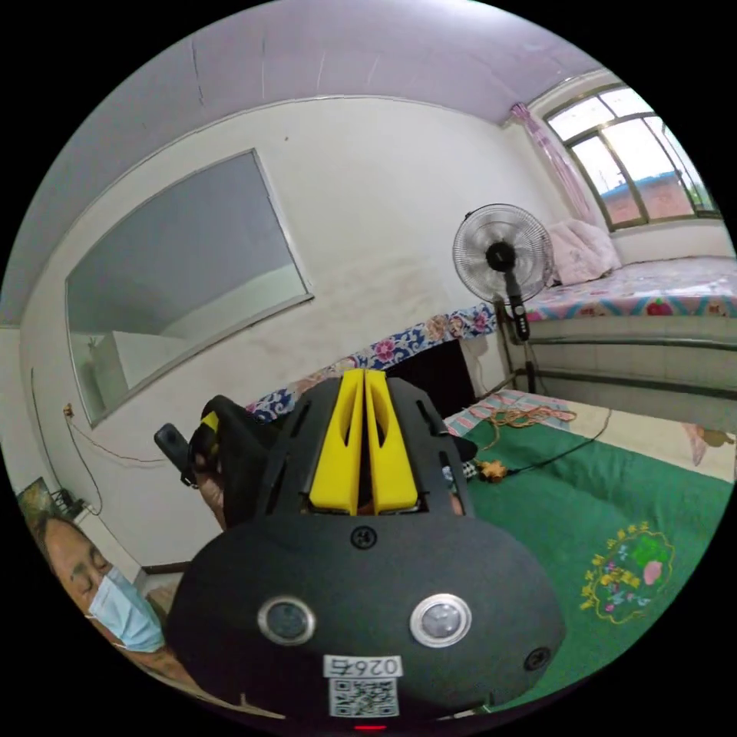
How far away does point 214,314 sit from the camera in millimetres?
1290

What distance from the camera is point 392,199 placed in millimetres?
1528

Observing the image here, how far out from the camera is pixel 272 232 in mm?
1319

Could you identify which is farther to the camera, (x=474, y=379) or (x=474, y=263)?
(x=474, y=379)

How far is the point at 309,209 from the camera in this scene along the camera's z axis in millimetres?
1374

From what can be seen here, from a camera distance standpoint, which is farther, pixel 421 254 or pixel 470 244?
pixel 421 254

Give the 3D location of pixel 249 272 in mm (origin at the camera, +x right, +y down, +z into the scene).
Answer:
(-879, -716, 1318)

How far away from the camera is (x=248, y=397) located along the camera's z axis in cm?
137.7

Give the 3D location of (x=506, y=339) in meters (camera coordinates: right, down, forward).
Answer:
(1.326, -0.322, 1.879)

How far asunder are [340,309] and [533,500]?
153.6 centimetres

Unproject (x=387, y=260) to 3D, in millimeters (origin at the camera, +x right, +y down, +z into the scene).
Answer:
(121, -868, 1550)

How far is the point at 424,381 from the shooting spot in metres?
1.507

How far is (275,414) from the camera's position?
1.265 meters

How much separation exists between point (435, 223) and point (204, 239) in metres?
1.963

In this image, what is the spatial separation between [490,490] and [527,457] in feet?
0.790

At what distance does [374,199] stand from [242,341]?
1.562 metres

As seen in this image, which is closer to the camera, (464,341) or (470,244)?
(470,244)

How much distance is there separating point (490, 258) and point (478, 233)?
0.172m

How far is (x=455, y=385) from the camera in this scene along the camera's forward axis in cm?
157.8

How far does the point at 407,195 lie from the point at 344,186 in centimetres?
57.1

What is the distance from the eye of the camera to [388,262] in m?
1.554
